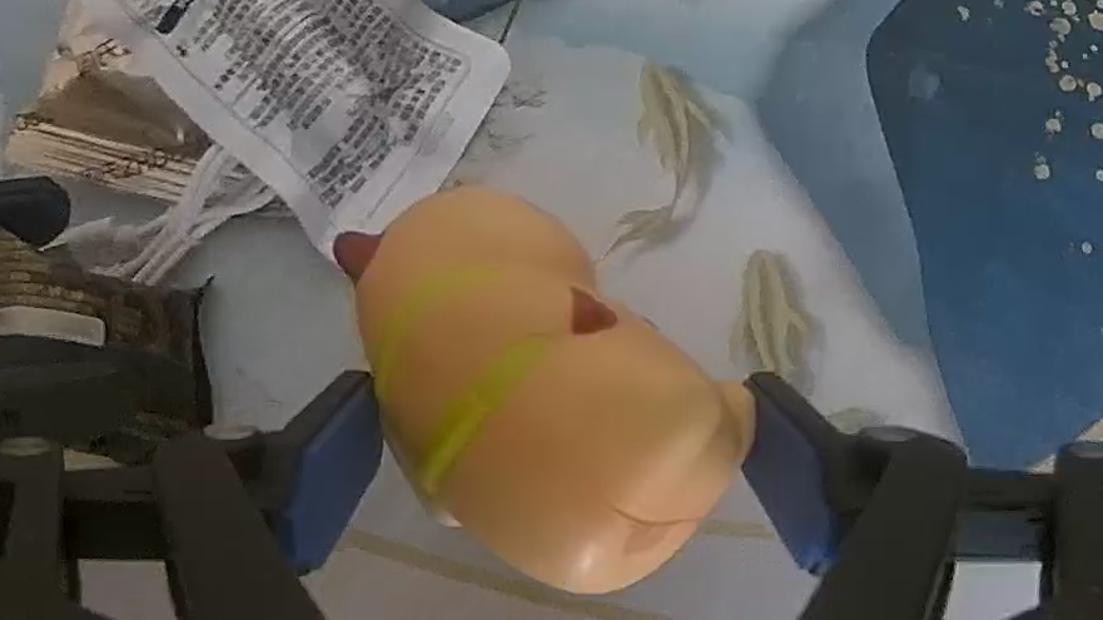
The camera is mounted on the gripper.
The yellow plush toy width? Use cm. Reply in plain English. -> That'd be about 3.7 cm.
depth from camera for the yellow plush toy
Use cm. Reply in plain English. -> Roughly 11.7 cm.
